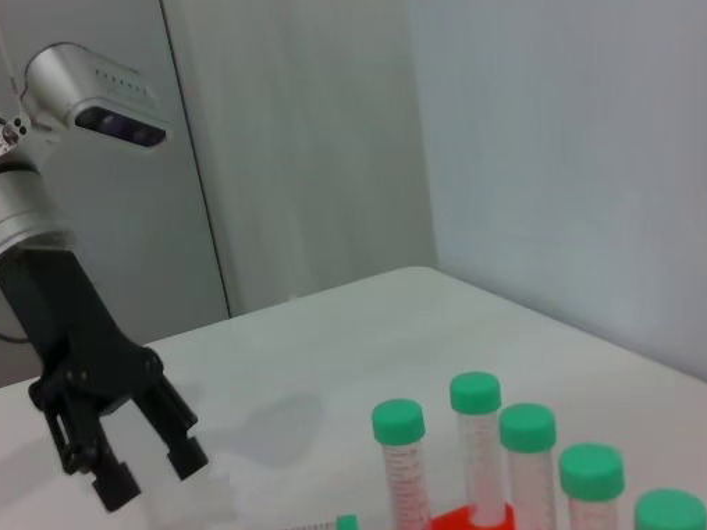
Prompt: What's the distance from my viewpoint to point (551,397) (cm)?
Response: About 61.7 cm

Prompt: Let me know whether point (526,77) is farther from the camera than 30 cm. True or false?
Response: True

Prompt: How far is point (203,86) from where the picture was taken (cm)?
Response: About 182.3 cm

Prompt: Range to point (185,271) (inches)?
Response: About 83.1 in

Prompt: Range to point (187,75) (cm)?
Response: About 190.3 cm

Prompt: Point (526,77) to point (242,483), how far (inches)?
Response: About 15.1 in

